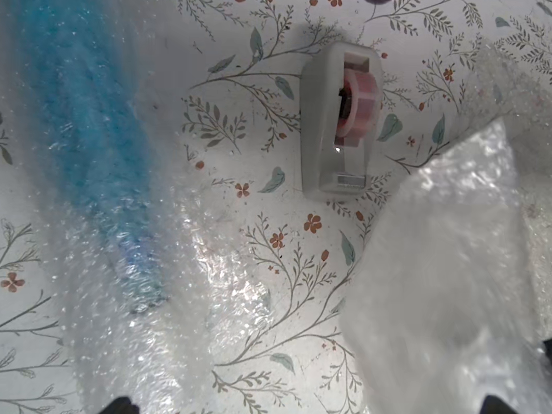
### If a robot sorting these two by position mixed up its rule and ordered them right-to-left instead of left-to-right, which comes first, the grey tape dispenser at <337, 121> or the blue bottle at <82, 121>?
The grey tape dispenser.

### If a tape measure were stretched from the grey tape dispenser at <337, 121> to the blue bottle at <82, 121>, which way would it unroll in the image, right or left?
Left.

